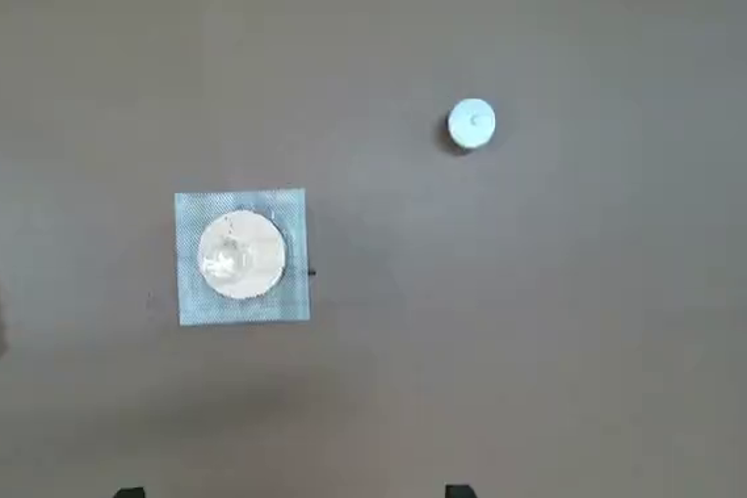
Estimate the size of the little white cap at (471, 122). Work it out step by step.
True size ≈ 5.3 cm
Edge pixels: (471, 99), (471, 149)
Size in pixels = 149 - 99 = 50 px
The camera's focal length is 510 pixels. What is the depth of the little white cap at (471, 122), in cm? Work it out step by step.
Depth = focal length · true size / size in pixels = 510 · 5.3 / 50 = 54.1 cm
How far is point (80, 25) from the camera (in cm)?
58.4
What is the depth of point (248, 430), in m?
0.638
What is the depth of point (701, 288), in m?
0.606
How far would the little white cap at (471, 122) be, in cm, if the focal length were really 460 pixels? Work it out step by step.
Depth = focal length · true size / size in pixels = 460 · 5.3 / 50 = 48.8 cm
